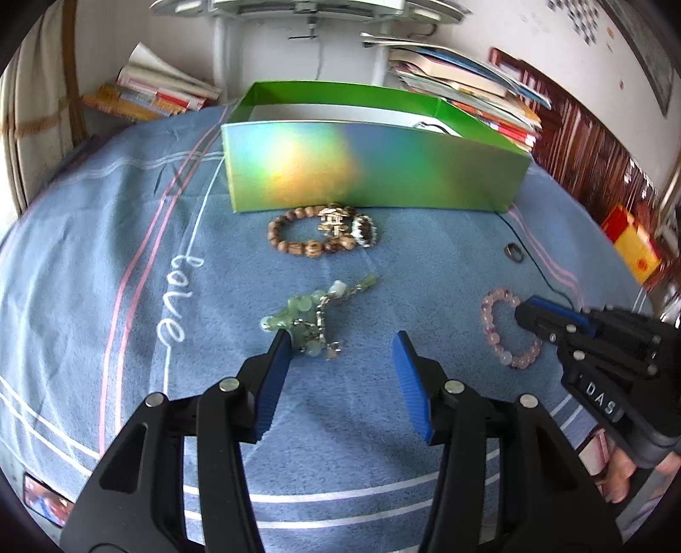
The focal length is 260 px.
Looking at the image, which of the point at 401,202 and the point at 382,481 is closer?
the point at 382,481

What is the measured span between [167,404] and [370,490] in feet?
0.292

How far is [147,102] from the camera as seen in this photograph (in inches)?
12.71

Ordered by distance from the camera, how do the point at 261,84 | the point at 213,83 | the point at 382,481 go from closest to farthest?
1. the point at 382,481
2. the point at 261,84
3. the point at 213,83

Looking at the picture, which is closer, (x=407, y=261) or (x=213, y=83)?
(x=407, y=261)

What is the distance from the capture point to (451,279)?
171 millimetres

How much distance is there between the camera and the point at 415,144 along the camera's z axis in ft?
0.560

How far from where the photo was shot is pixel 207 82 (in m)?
0.410

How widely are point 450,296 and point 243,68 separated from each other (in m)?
0.636

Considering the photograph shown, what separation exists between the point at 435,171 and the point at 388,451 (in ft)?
0.644

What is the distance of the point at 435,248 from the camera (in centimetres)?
19.0

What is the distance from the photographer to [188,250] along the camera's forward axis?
0.161 metres

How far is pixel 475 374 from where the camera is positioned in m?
0.125

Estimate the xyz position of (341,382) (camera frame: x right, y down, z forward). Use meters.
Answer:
(0.001, 0.054, 0.118)

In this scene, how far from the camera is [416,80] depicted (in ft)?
1.131

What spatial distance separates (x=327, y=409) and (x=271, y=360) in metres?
0.039

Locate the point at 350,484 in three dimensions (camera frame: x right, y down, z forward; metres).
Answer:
(0.004, 0.093, 0.085)
